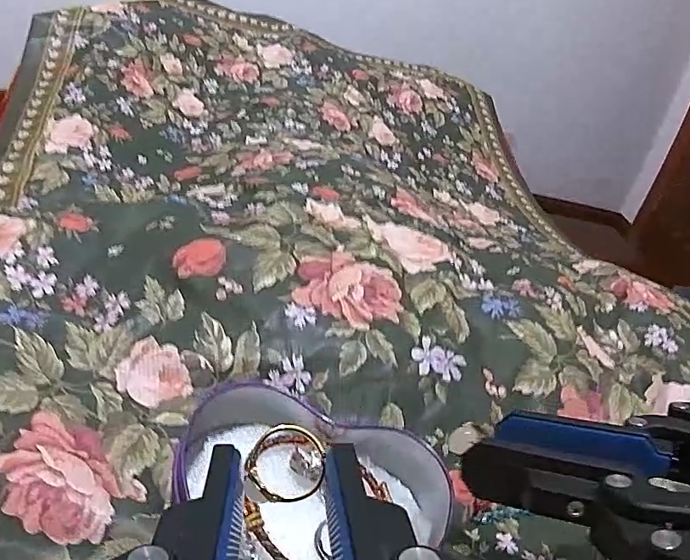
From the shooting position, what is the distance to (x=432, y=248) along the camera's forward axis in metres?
0.332

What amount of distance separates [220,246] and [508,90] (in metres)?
1.741

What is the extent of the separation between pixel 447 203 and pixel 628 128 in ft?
5.927

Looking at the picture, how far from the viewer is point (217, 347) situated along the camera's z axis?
232 millimetres

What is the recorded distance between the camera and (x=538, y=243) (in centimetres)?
63.5

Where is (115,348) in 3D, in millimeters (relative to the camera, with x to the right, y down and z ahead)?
(-105, 30, 222)

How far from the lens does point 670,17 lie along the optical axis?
5.392 ft

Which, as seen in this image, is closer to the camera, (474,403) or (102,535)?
(102,535)

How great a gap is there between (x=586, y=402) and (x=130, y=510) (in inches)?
9.49

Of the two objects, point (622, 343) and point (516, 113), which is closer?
point (622, 343)

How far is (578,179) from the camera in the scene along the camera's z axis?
2.095 metres

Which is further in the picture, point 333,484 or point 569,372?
point 569,372

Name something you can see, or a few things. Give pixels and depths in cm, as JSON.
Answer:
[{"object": "purple heart-shaped jewelry box", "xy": [434, 474], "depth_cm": 18.8}, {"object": "pale stone", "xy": [305, 462], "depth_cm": 18.2}]

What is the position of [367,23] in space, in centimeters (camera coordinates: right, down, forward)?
(8.4, -78.8, 146.4)

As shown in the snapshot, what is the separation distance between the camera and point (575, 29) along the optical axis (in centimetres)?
161.7

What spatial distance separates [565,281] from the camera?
0.364m

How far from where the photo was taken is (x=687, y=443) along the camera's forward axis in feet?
0.444

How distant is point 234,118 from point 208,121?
0.105 feet
